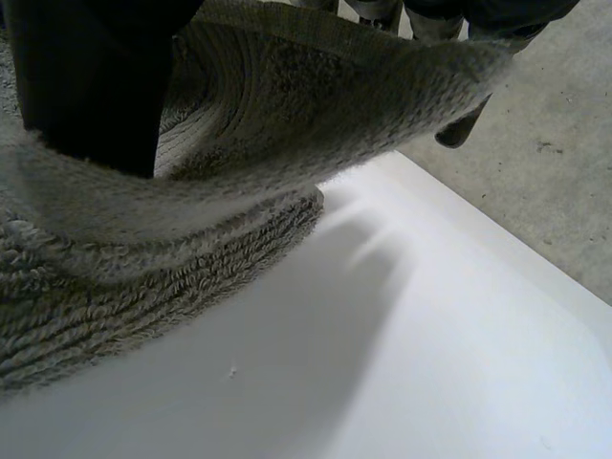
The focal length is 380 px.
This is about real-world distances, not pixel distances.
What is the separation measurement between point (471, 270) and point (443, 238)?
0.04m

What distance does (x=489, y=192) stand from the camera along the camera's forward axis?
490 millimetres

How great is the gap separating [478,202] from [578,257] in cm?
13.3

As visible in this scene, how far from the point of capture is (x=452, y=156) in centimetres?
49.9

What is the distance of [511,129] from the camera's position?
46.2 centimetres

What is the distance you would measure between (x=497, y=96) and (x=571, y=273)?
0.24 metres

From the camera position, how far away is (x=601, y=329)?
402 millimetres

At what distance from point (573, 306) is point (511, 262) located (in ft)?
0.26

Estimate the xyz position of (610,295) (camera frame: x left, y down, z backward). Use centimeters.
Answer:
(-37.4, 8.3, -45.3)

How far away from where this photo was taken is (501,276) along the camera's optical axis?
387 millimetres

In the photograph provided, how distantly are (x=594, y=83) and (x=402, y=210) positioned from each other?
26.3cm

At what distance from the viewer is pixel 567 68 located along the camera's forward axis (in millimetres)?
423

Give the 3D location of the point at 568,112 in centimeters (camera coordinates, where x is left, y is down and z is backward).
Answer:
(-30.8, -13.2, -43.2)

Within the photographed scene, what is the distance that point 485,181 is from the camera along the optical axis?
489mm

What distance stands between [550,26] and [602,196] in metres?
0.20

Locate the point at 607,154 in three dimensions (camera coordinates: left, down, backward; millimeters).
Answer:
(-347, -82, -424)

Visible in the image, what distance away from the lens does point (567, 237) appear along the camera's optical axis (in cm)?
46.1

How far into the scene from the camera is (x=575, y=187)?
1.462 feet
